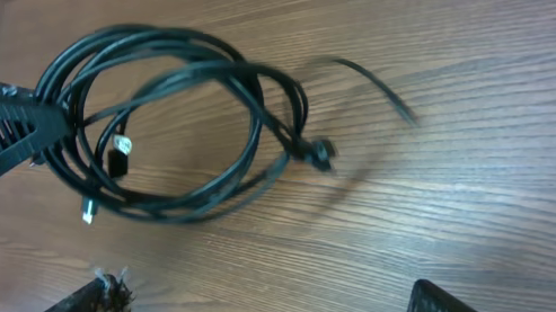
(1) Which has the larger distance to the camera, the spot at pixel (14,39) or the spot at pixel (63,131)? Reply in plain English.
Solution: The spot at pixel (14,39), it's more distant.
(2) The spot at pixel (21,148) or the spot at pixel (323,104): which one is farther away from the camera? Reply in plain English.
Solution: The spot at pixel (323,104), by depth.
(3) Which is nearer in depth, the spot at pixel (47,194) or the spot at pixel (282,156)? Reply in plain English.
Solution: The spot at pixel (282,156), it seems.
